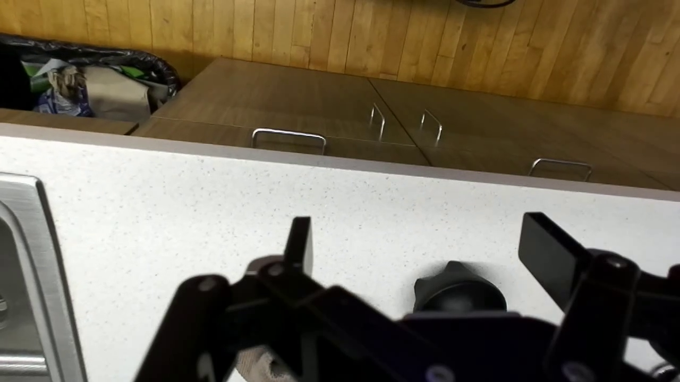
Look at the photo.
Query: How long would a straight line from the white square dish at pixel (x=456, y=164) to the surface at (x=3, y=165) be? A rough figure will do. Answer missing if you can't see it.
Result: missing
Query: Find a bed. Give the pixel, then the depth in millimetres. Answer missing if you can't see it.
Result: missing
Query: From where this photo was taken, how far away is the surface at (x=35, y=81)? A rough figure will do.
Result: It's roughly 757 mm from the lens.
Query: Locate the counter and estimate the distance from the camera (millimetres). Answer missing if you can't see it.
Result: (x=175, y=217), 459 mm
